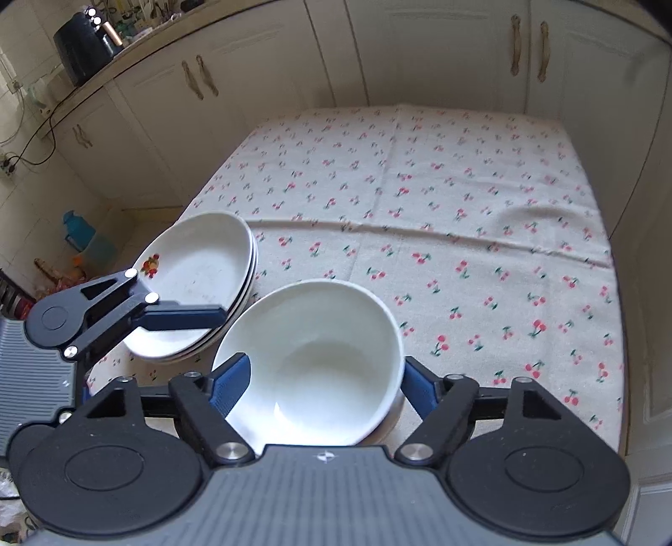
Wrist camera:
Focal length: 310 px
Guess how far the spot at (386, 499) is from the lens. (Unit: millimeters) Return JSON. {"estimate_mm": 43}
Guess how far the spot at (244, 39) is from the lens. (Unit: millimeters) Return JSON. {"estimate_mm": 576}
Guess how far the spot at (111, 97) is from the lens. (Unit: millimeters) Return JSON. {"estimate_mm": 795}
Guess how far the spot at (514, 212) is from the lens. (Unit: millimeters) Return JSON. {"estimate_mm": 283}
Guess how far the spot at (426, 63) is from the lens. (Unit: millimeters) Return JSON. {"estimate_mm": 527}
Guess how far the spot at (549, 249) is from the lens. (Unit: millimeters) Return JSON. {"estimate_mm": 251}
